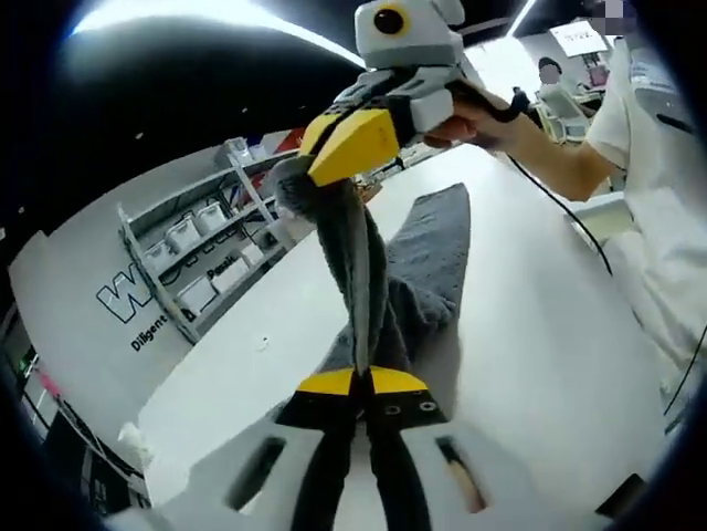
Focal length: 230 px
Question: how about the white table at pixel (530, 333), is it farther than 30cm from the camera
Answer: no

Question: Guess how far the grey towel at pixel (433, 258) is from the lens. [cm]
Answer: Roughly 38.4cm from the viewpoint.

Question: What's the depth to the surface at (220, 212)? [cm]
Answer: 211.4cm.

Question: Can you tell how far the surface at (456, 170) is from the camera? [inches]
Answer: About 34.8in from the camera.

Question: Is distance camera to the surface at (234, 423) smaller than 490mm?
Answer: yes

